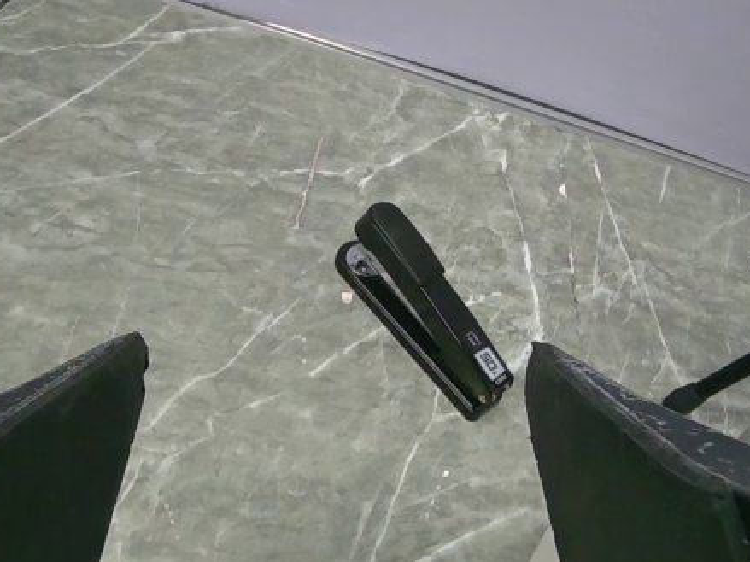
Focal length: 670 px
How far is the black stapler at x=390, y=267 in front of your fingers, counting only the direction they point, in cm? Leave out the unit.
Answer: 20.3
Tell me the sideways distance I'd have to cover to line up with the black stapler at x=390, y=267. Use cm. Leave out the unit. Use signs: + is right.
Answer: 2.3
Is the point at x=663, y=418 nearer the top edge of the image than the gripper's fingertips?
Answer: no
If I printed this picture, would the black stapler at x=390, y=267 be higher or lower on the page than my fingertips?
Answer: higher
